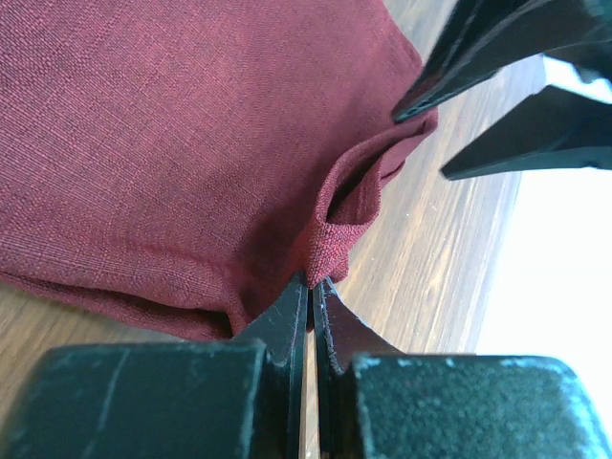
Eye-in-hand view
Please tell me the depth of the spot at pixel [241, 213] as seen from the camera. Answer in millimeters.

180

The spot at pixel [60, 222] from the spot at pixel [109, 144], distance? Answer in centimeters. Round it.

3

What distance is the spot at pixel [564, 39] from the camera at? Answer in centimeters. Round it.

13

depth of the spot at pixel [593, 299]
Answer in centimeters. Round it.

45

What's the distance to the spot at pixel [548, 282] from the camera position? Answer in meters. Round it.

0.49

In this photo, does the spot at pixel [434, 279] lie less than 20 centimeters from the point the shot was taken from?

No

